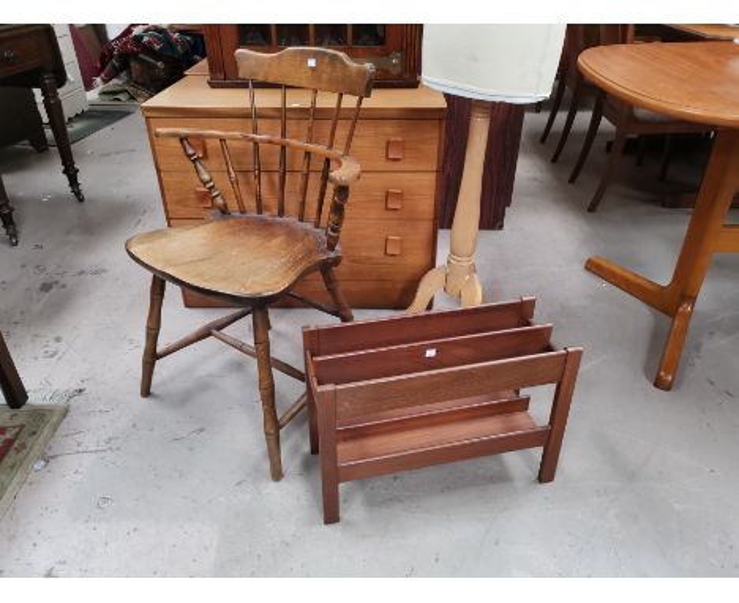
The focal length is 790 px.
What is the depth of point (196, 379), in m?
2.04
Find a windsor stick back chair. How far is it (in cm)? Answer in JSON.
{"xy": [262, 215], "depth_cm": 193.8}
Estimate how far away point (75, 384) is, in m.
2.02
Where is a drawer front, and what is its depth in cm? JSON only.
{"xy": [365, 144], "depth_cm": 200.6}
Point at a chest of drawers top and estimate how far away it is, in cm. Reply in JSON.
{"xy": [296, 103], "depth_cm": 199.2}
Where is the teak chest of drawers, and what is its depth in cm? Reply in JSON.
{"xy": [373, 201], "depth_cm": 209.1}
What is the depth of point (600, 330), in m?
2.23
